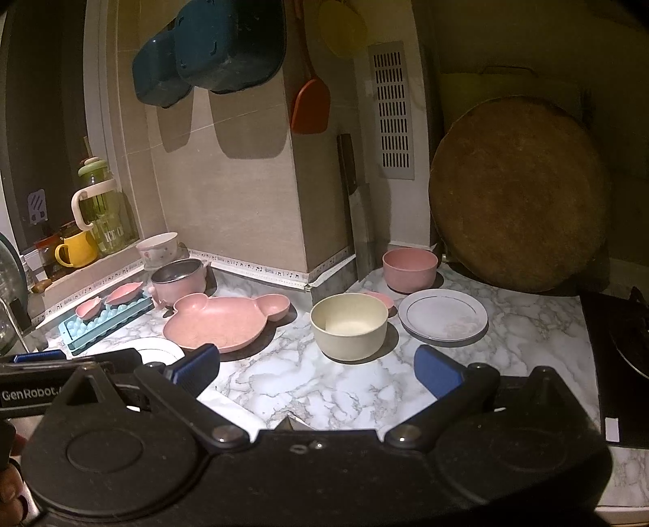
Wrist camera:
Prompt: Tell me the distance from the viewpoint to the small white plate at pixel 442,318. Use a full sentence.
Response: The distance between the lens and the small white plate at pixel 442,318 is 0.471 m.

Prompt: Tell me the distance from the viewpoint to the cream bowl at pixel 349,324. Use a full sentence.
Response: The distance between the lens and the cream bowl at pixel 349,324 is 0.488 m.

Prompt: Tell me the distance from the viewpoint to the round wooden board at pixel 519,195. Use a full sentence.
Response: The distance between the lens and the round wooden board at pixel 519,195 is 0.440 m.

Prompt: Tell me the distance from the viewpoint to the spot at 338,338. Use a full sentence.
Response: The distance between the lens and the spot at 338,338 is 0.389 m.

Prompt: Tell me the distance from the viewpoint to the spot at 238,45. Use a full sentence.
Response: The distance between the lens and the spot at 238,45 is 0.308 m.

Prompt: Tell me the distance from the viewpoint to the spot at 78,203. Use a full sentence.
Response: The distance between the lens and the spot at 78,203 is 0.521 m.

